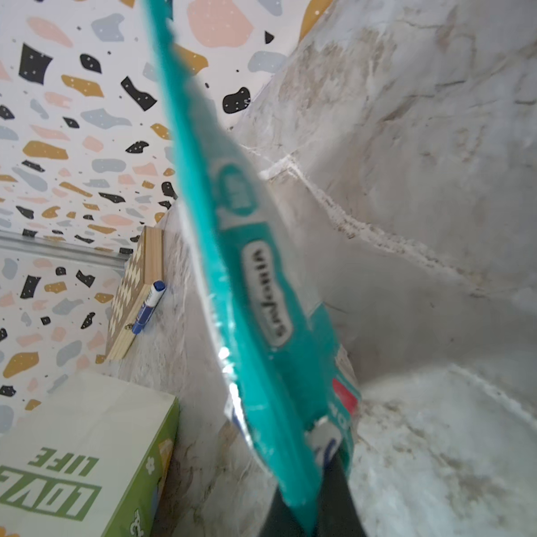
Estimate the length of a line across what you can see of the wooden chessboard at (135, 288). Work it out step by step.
Physical size ~ 25.3 cm
Edges: (106, 349), (162, 233)
Size in pixels = sqrt((162 - 106)**2 + (349 - 233)**2) = 129 px
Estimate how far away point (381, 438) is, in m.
0.147
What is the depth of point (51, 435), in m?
0.258
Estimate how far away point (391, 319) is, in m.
0.155
